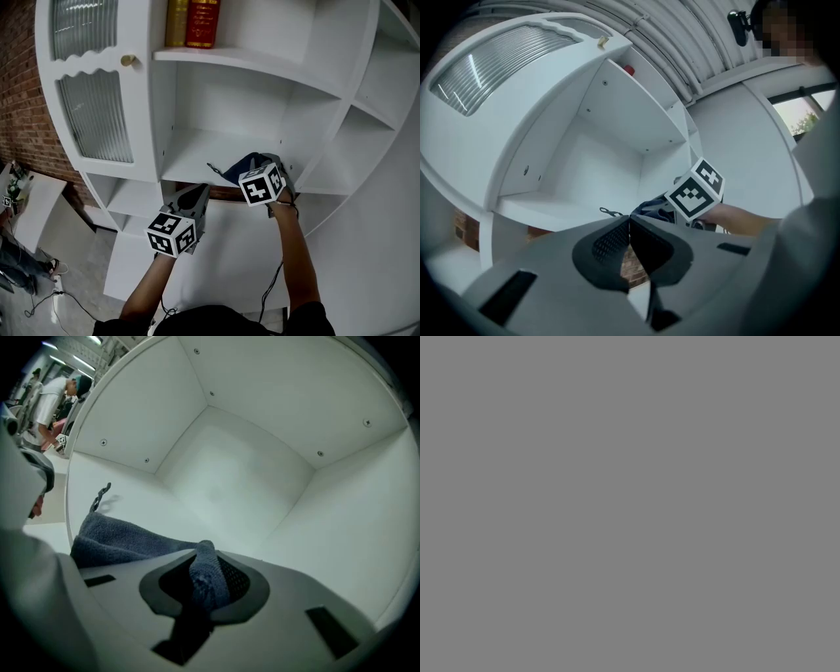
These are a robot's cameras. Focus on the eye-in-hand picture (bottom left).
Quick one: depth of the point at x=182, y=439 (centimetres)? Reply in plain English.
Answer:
Seen from the camera, the point at x=182, y=439 lies at a depth of 28.1 cm.
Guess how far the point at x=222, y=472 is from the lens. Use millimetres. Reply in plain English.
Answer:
Measured from the camera, the point at x=222, y=472 is 250 mm away.
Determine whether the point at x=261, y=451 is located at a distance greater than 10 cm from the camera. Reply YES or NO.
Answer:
YES
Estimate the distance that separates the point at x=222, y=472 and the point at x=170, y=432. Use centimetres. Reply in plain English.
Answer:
Measured point to point, the point at x=222, y=472 and the point at x=170, y=432 are 19.5 cm apart.
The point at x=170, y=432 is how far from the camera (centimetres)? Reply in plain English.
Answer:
From where the picture was taken, the point at x=170, y=432 is about 24.3 cm away.
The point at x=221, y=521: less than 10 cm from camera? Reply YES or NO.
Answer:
NO
